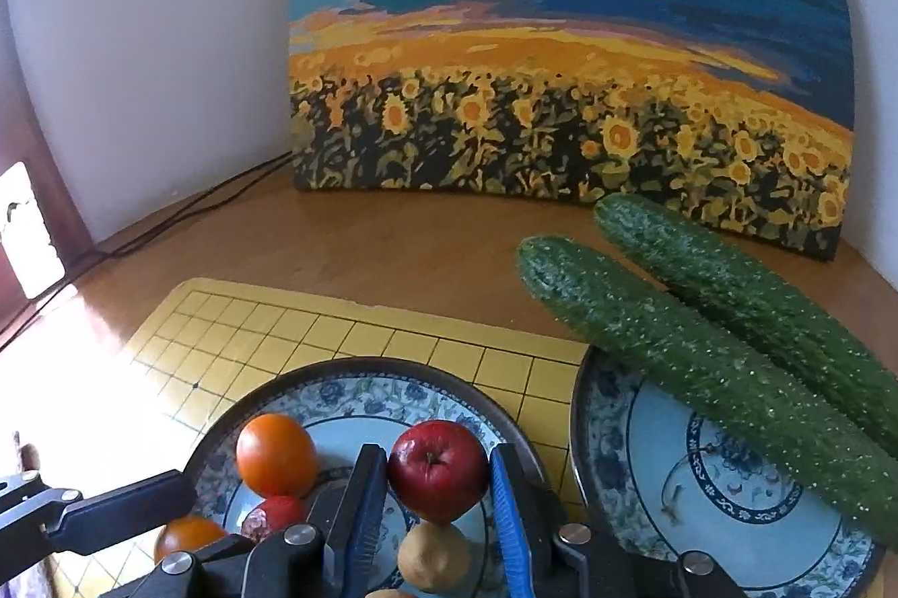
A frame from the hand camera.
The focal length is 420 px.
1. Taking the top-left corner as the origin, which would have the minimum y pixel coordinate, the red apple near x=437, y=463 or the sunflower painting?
the sunflower painting
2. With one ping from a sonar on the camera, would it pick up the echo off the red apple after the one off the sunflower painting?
no
